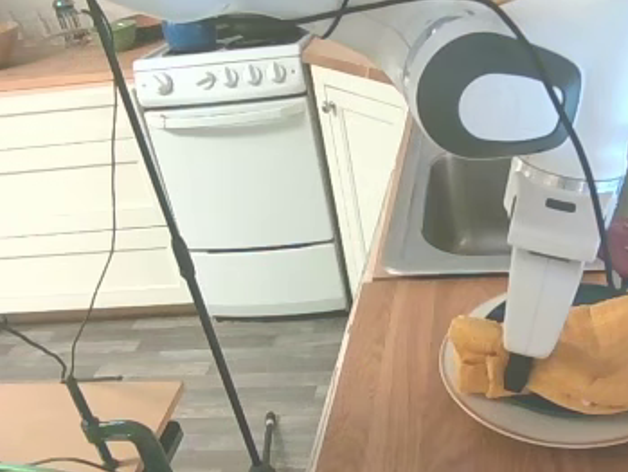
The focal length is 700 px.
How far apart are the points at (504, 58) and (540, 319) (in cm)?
18.1
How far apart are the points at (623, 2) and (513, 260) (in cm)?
18.3
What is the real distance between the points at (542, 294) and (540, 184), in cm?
8.3
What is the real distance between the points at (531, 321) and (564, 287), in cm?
3.4
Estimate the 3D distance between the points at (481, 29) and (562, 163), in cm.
11.4
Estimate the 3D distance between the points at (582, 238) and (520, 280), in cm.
5.1
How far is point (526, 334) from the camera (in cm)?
50.3
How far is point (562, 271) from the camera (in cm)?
48.7
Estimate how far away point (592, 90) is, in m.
0.469
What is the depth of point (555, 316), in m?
0.492
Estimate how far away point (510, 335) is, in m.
0.507
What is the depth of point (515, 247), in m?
0.501
